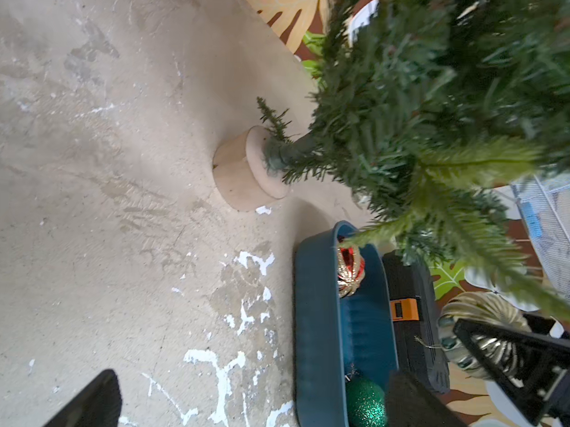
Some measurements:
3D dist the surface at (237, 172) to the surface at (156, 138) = 3 inches.
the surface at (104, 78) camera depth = 9 inches.
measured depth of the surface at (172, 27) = 13 inches.
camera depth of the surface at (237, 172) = 12 inches.
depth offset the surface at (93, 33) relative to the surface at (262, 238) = -5 inches.
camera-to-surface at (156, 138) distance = 10 inches.
